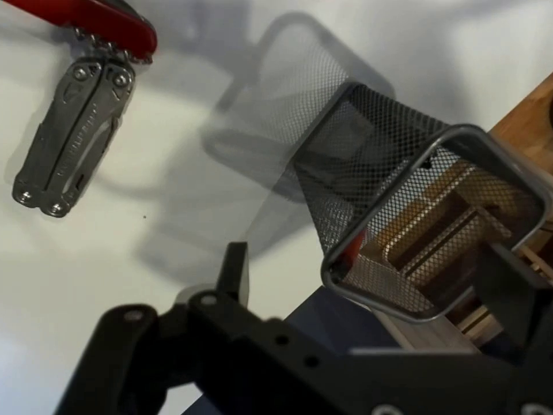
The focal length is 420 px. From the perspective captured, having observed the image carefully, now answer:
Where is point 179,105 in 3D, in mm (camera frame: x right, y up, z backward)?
(-57, 60, -249)

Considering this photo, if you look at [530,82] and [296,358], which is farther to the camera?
[530,82]

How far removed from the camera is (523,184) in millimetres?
208

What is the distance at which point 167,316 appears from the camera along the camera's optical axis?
0.387 feet

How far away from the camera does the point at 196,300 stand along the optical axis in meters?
0.115

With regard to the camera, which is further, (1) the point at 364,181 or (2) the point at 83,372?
(1) the point at 364,181

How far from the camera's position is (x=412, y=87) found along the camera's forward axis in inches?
10.97

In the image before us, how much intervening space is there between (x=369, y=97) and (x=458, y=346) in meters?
0.957

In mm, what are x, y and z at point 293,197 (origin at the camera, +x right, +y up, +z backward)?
(12, 7, -303)

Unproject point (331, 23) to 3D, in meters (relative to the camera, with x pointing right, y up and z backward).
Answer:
(0.032, 0.106, -0.244)

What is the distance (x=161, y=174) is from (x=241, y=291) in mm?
161

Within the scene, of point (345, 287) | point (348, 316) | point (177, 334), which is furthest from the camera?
point (348, 316)

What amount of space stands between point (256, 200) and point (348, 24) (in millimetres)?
126

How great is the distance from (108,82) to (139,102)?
0.084 feet

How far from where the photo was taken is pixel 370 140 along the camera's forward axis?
215 millimetres

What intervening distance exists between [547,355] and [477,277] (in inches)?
3.09

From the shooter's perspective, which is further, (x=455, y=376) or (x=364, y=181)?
(x=364, y=181)

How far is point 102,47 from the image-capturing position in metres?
0.215

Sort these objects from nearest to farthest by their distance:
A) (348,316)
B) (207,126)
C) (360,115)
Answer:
1. (360,115)
2. (207,126)
3. (348,316)

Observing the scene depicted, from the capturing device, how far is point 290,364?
0.084 meters

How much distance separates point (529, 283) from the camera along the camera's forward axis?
125 mm

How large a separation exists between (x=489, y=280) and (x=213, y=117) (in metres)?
0.176

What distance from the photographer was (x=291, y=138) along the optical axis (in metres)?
0.277
